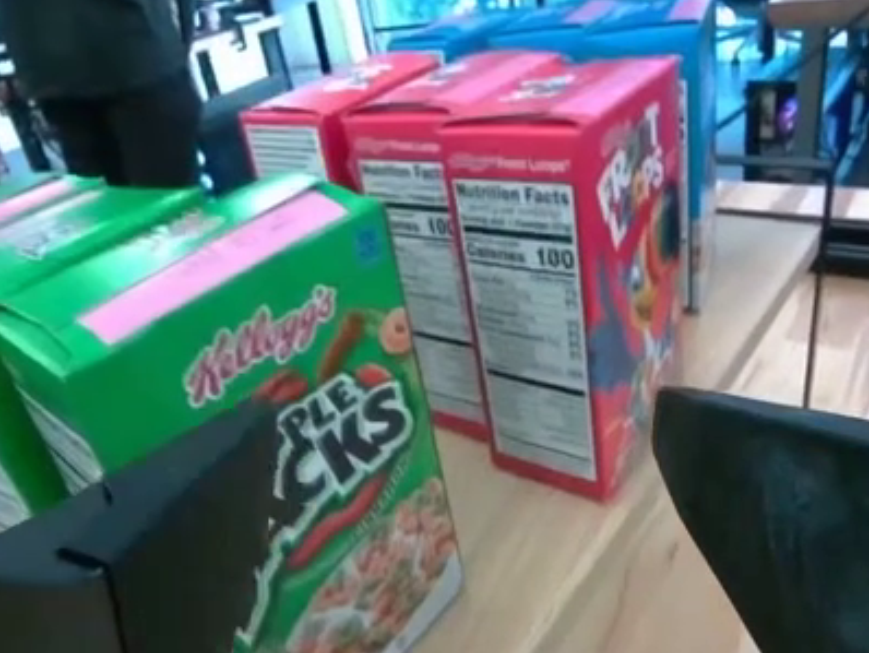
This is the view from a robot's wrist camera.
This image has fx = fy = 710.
how much sideways and how much vertical for the gripper to target the small red box at (295, 140)
I need it in inches. Round it. Write numbers in words. Answer: Two inches to the left; one inch up.
Gripper needs to go left or right to reach the green cereal box at (223, 315)? Answer: Left.
how much further forward from the gripper tips to the green cereal box at (223, 315)
I need it in inches. Round it. Write numbers in words. Answer: One inch.
Along the tool's pointing axis, how far past the tip is the small red box at (295, 140)? I need it in inches. Round it. Write numbers in words. Answer: Six inches.
